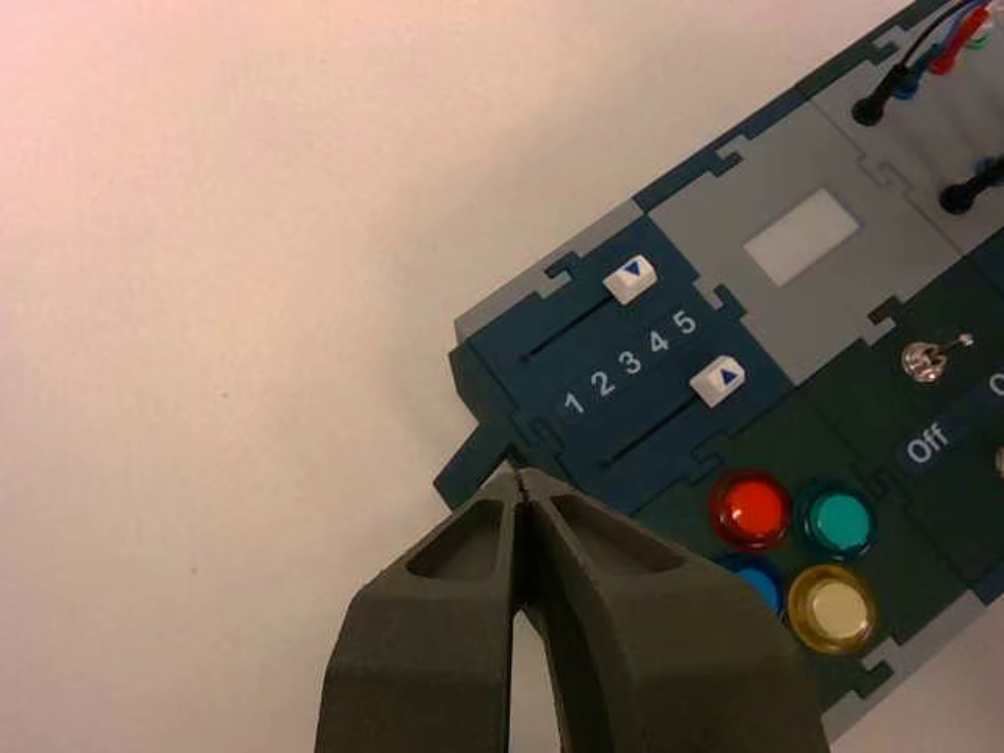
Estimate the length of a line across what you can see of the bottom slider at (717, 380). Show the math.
Actual span ≈ 2.0 cm
Edges: (699, 396), (739, 363)
Apparent span = √((739 - 699)² + (396 - 363)²) = 52 px
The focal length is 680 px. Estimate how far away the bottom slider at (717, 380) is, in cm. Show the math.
Depth = focal length × actual span / apparent span = 680 × 2.0 / 52 = 26.2 cm
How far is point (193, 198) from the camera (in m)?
0.41
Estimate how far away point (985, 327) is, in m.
0.29
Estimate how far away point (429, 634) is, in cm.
7.5
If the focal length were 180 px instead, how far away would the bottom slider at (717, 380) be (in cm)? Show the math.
Depth = focal length × actual span / apparent span = 180 × 2.0 / 52 = 6.9 cm
